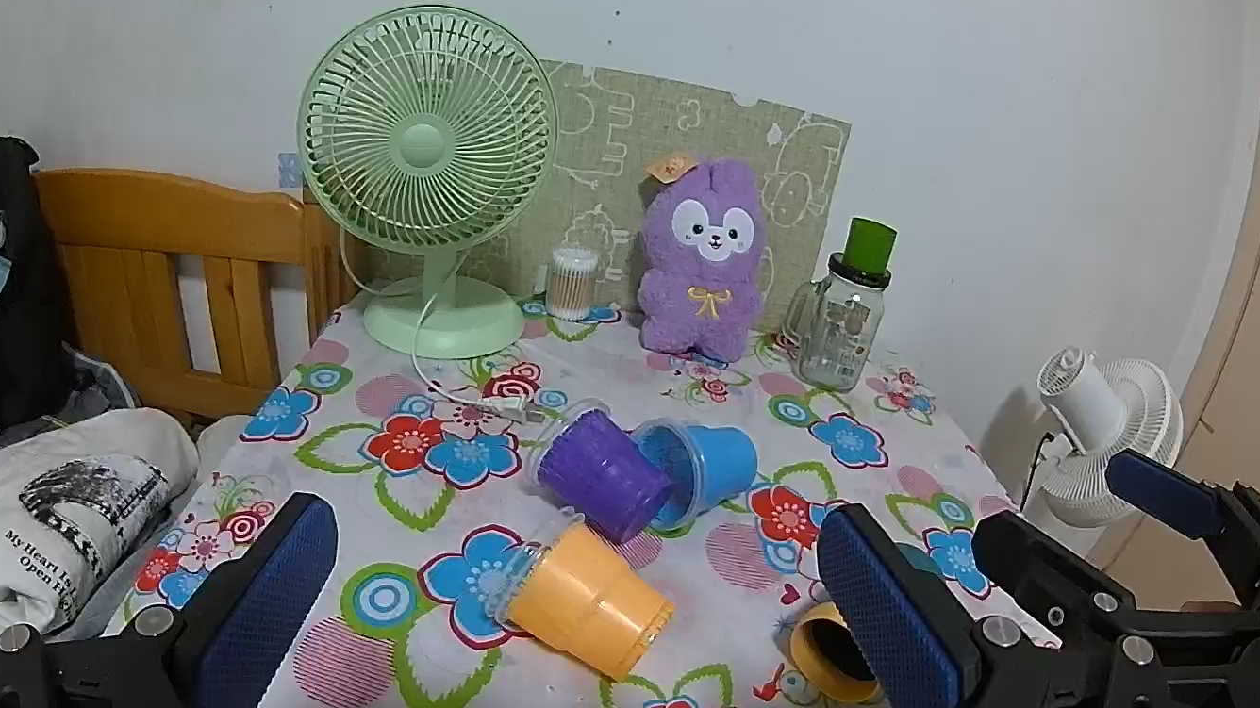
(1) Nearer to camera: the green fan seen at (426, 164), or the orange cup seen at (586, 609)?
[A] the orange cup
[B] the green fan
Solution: A
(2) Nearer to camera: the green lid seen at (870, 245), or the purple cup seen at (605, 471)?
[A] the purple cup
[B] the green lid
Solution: A
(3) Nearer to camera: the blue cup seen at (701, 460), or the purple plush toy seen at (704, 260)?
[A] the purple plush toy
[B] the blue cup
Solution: B
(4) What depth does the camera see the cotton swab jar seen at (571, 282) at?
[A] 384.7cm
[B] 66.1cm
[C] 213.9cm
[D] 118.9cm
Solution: B
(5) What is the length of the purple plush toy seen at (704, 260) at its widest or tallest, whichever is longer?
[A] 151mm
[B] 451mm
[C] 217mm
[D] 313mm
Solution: C
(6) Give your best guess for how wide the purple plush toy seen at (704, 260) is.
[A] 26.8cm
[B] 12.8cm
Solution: B
